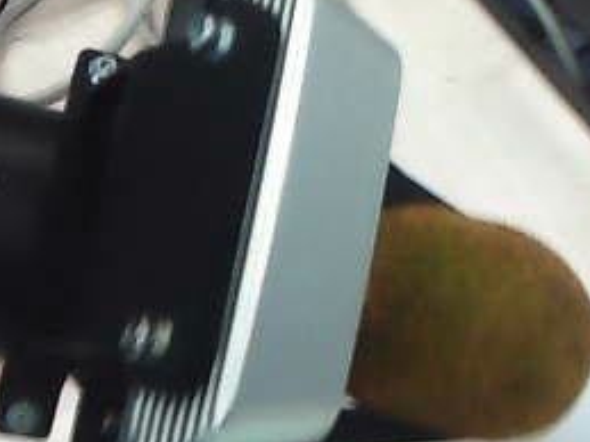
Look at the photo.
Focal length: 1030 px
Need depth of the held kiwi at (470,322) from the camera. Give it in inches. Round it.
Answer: roughly 9 inches
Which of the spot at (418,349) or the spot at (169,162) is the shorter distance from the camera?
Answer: the spot at (169,162)
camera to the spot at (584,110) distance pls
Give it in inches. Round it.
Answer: roughly 15 inches
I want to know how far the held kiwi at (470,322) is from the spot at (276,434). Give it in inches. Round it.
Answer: roughly 3 inches
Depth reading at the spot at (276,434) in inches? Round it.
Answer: roughly 5 inches
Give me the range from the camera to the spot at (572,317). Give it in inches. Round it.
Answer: roughly 9 inches
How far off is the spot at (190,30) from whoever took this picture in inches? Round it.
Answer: roughly 6 inches
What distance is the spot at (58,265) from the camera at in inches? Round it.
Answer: roughly 8 inches
